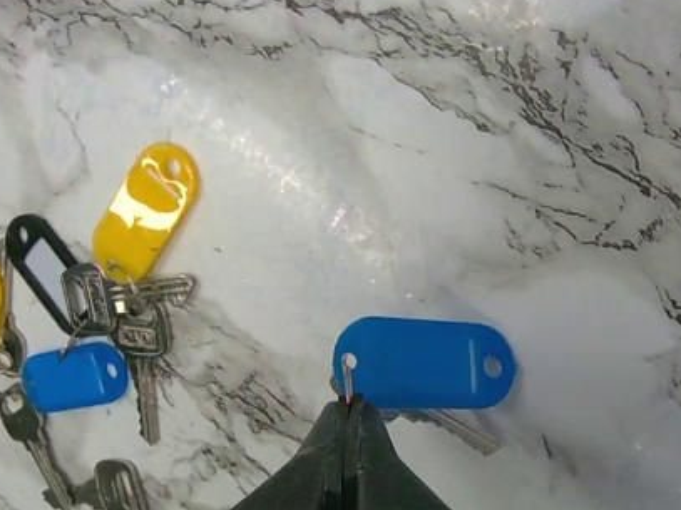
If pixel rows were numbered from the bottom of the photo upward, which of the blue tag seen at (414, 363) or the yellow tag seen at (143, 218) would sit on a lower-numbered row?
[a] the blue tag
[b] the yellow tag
a
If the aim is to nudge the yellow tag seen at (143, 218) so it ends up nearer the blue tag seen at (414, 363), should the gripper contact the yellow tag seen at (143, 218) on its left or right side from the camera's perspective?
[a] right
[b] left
b
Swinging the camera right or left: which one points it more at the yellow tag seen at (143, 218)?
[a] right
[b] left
b
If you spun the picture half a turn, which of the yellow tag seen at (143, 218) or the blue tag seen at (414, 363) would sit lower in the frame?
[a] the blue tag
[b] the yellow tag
b
